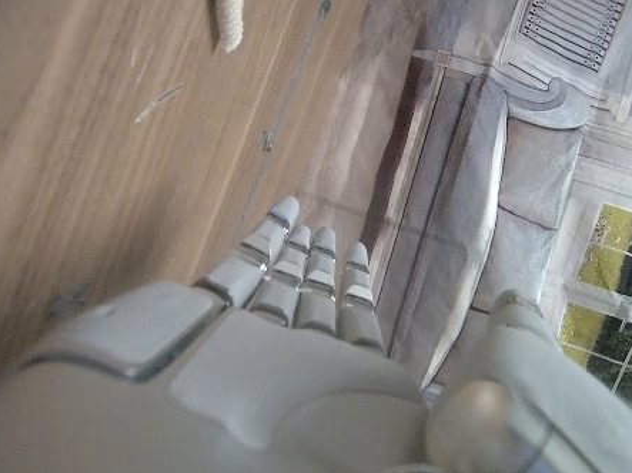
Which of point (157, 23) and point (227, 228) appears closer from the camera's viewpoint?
point (157, 23)

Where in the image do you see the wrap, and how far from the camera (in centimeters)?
(228, 17), 19.0 centimeters

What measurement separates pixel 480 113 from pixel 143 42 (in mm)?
595

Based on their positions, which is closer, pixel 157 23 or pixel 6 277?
pixel 6 277

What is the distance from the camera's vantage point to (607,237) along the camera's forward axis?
575 mm

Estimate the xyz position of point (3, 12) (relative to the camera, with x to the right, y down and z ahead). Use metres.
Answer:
(-0.089, -0.059, 0.102)

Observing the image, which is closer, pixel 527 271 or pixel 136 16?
pixel 136 16

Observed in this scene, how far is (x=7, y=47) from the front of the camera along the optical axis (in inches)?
4.17

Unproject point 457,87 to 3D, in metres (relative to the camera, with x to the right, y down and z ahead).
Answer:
(0.270, -0.260, 0.596)

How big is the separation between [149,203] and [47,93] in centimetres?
8.3

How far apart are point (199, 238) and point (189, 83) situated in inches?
4.85

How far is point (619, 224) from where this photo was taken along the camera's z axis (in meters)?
0.573

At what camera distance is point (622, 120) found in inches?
23.45

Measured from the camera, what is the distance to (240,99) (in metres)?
0.266

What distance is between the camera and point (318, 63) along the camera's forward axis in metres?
0.456

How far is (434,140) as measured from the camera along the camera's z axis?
0.599 meters

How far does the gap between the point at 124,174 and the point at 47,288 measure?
5.9cm

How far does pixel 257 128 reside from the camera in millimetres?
325
